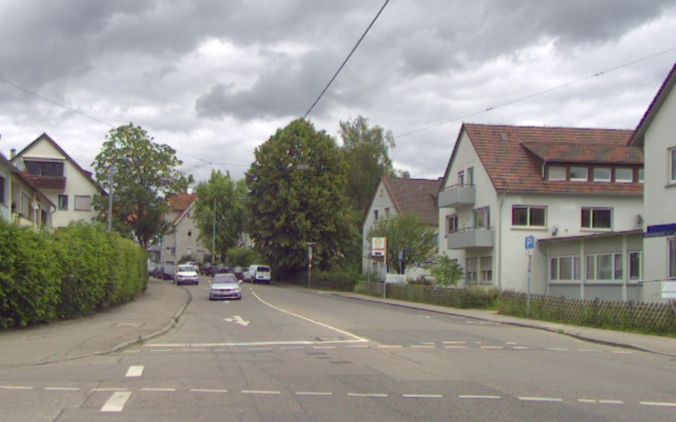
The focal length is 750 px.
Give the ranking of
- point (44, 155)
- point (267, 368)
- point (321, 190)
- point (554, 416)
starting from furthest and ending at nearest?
point (321, 190) → point (44, 155) → point (267, 368) → point (554, 416)

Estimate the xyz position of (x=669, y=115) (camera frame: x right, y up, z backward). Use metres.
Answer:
(11.72, 3.25, -30.30)

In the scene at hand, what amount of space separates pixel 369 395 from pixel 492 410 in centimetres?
153

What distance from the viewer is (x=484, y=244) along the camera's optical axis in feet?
155

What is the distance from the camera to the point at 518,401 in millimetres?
9384

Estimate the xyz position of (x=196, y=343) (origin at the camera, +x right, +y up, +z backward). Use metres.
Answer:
(-3.10, -2.77, -16.03)

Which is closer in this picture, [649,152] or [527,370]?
[527,370]

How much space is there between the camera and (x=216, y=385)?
1009 centimetres

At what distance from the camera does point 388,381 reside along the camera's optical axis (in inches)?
426

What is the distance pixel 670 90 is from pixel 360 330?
57.7 ft

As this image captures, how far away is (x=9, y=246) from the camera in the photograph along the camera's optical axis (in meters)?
17.6

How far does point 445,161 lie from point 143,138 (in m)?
24.9

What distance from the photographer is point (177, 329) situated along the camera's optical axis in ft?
63.9

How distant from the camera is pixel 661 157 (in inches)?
1206

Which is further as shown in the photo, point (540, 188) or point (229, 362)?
point (540, 188)

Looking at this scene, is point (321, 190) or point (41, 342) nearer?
point (41, 342)

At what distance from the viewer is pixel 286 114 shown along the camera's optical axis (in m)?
76.4

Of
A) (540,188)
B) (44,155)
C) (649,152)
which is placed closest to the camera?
(649,152)

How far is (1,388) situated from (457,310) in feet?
69.5

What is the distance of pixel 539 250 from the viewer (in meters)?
47.0

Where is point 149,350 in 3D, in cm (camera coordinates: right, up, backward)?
(-374, -267, -1448)

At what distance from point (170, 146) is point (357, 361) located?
51.8 m

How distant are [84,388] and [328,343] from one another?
6.73 m
